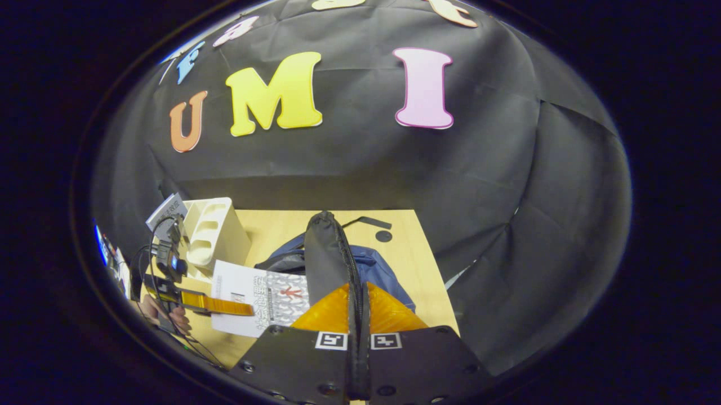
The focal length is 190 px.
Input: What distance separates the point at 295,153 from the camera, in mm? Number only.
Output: 554
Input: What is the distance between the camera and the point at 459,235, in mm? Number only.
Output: 706
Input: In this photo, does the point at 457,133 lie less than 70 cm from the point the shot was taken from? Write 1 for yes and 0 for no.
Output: 1
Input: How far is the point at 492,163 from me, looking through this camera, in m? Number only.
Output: 0.483
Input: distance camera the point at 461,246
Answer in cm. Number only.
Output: 73.9
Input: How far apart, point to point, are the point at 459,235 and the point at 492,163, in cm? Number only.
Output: 37.0
